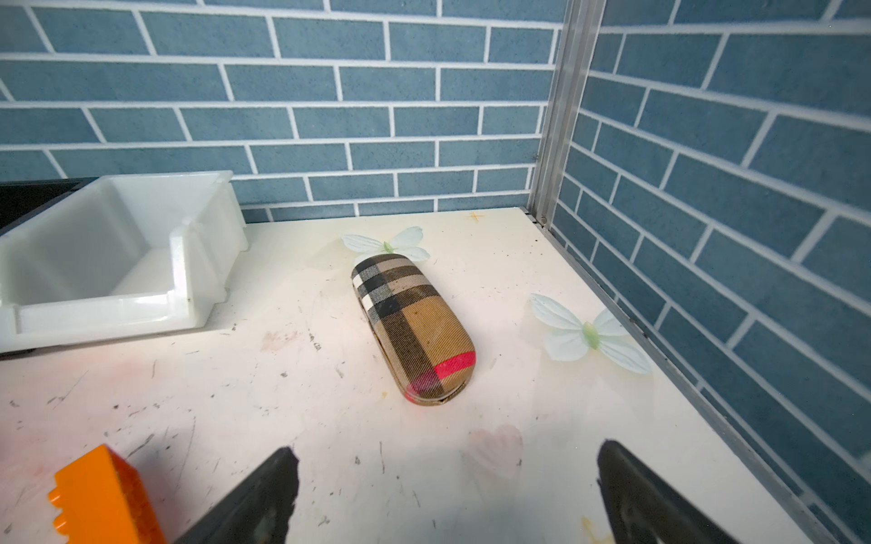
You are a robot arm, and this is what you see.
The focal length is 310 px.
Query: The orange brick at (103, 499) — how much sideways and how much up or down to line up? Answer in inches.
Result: 6.5 in left, 2.7 in down.
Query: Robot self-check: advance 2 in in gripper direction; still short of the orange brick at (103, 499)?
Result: No.
